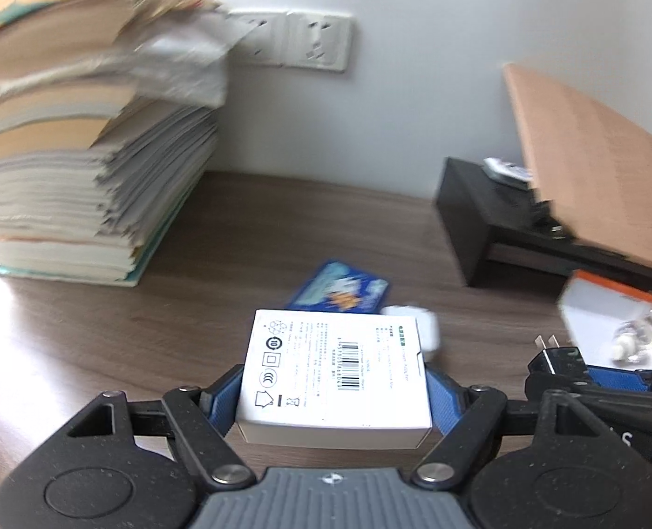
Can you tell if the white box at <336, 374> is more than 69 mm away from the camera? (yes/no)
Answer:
Yes
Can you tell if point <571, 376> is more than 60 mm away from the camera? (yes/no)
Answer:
Yes
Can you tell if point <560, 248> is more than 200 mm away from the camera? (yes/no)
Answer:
Yes
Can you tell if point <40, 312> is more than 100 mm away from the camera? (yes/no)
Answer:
Yes
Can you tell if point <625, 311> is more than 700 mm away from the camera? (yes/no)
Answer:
No
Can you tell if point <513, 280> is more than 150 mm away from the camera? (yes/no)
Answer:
Yes
